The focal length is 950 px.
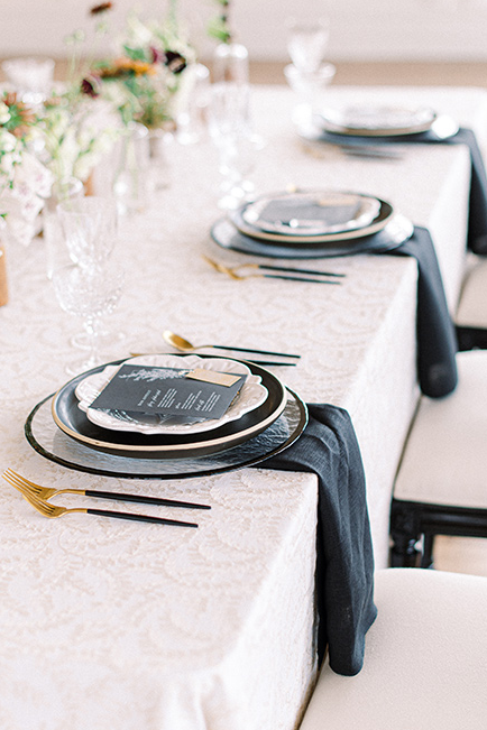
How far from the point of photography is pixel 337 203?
1.79 metres

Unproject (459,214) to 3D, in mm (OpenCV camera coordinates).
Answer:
(516, -359, 2274)

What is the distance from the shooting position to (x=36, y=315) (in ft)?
4.81

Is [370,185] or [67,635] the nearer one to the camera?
[67,635]

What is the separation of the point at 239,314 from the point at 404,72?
6054mm

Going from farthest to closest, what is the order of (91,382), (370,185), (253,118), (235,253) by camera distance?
(253,118)
(370,185)
(235,253)
(91,382)

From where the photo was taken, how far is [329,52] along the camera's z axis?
749 cm

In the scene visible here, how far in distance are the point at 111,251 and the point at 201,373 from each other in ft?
1.11

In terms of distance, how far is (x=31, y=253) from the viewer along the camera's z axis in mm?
1760

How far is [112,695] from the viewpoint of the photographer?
0.75 metres

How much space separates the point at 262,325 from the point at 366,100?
63.1 inches

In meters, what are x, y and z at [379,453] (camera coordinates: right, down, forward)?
(0.21, 0.13, 1.45)

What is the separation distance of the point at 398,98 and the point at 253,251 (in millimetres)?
1375

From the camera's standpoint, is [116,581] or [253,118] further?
[253,118]

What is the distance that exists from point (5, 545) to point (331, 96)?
87.9 inches

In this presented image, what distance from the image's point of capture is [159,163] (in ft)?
6.92

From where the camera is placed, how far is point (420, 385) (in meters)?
1.80

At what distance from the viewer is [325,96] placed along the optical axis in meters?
2.86

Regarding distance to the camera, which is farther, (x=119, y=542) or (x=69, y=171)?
(x=69, y=171)

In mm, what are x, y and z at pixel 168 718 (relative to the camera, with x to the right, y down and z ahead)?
(-58, 275, 745)

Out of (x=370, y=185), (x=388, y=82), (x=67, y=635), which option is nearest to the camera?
(x=67, y=635)

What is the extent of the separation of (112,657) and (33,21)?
8.03 m

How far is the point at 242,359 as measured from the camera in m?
1.24
